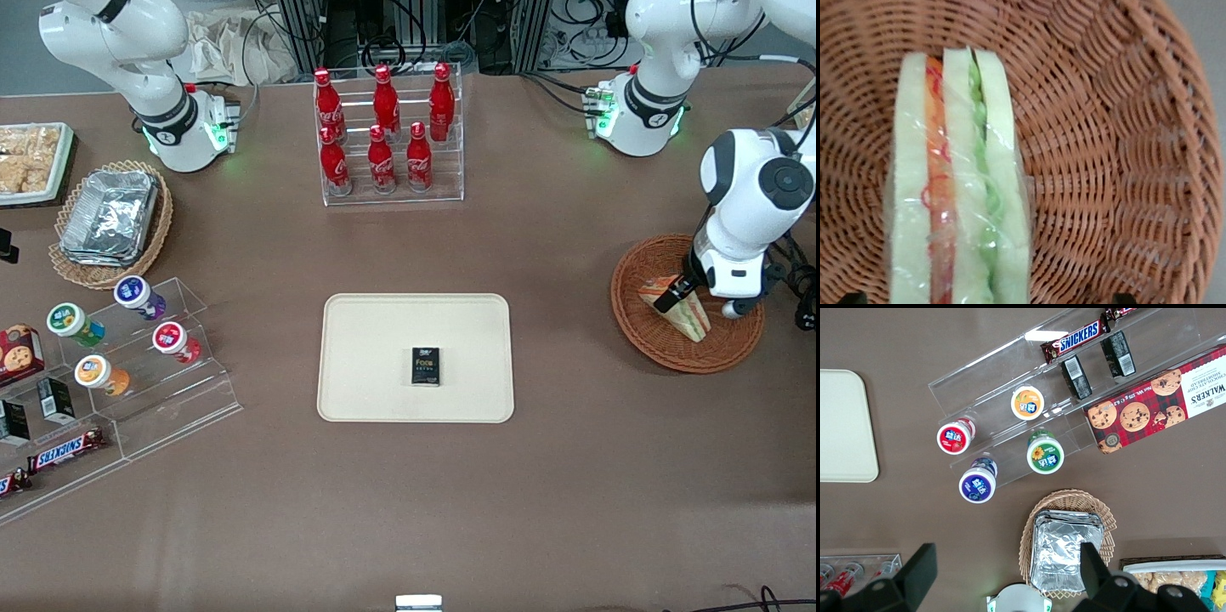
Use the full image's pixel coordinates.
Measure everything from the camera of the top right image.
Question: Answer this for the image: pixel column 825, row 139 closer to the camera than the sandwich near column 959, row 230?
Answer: No

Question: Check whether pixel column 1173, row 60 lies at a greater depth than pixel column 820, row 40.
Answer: No

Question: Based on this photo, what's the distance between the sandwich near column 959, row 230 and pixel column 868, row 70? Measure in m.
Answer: 0.129 meters

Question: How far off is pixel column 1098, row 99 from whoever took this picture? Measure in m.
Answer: 0.226 meters

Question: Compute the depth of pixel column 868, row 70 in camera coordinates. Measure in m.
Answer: 0.237 meters

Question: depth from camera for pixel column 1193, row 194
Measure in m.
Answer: 0.196 meters

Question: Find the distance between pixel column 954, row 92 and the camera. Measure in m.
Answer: 0.171 meters

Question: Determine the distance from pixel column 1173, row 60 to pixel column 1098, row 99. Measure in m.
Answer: 0.048 meters

